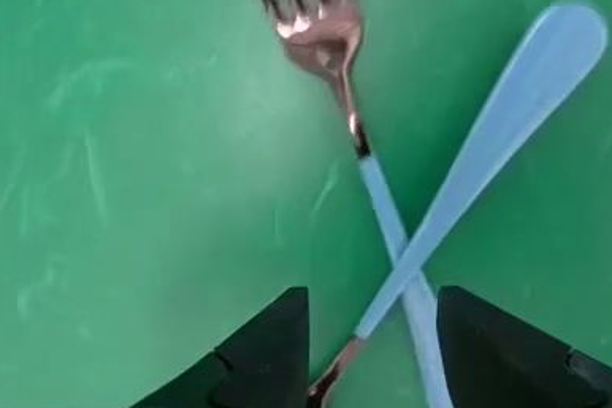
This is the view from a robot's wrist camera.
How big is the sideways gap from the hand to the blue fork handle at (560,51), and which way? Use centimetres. Should be 4.6 cm to the right.
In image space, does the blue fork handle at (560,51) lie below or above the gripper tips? In the image, the blue fork handle at (560,51) is above the gripper tips.
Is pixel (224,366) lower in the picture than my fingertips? Yes.
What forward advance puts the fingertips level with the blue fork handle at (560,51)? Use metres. About 0.032 m along the axis.
